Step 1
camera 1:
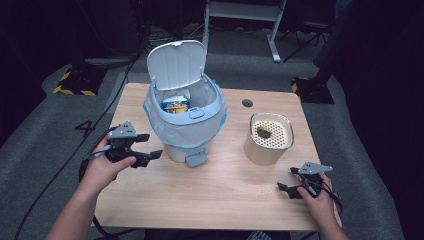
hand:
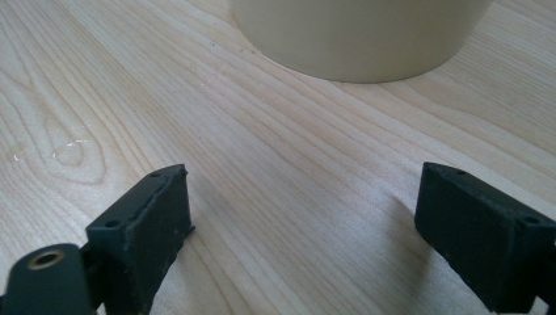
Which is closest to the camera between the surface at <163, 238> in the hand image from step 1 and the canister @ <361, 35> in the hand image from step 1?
surface at <163, 238> in the hand image from step 1
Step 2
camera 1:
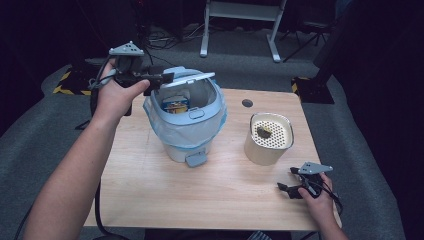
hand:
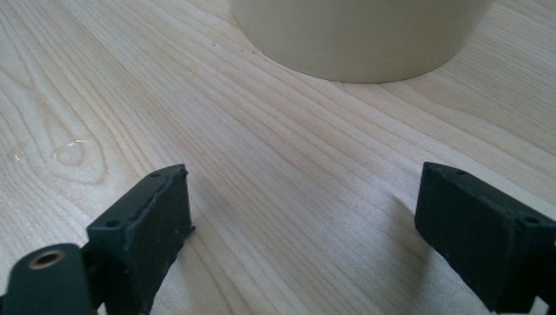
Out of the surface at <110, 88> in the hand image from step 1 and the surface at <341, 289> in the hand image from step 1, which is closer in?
surface at <341, 289> in the hand image from step 1
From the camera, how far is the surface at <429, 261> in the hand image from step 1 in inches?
3.7
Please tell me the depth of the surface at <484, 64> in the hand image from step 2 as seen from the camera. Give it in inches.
5.5
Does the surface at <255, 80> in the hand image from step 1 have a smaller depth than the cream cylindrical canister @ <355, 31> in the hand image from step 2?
no
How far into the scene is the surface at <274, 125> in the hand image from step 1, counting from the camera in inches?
4.8
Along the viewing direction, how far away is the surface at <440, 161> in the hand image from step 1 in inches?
4.5
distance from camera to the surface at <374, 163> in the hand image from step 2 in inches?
4.5
